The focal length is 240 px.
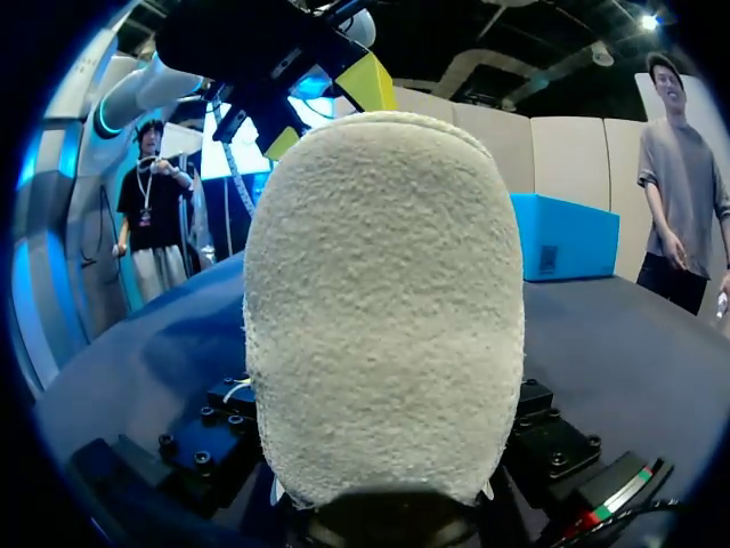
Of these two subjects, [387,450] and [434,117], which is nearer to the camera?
[387,450]

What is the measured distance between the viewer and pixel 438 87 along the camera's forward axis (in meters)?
3.593

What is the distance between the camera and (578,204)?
0.982ft

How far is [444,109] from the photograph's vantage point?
1649 mm

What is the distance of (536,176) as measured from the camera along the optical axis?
1822 mm

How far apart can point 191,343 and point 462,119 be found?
2.328 metres

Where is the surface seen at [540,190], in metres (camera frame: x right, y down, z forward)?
(1.531, -0.876, 1.825)

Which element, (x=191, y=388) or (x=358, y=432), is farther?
(x=191, y=388)

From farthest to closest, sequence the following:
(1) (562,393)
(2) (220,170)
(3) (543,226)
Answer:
1. (2) (220,170)
2. (3) (543,226)
3. (1) (562,393)

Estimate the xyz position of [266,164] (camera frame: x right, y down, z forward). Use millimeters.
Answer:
(-867, -877, 1515)

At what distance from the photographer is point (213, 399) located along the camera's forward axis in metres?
0.066

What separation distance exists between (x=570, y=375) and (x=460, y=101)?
17.680 feet

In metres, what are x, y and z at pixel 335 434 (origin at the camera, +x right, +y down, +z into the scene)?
(-0.010, 0.033, 0.044)

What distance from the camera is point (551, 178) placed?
1.669 m

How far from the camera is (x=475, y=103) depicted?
144.01 inches

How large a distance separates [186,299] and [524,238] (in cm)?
55.1

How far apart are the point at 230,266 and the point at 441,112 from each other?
2035 mm

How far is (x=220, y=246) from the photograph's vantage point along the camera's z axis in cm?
200.3

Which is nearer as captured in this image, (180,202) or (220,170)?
(220,170)

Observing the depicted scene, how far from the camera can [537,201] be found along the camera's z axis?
0.298 meters

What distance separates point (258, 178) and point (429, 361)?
7.520 ft

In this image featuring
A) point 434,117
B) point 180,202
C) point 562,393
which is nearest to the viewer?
point 562,393

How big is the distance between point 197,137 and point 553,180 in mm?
3507
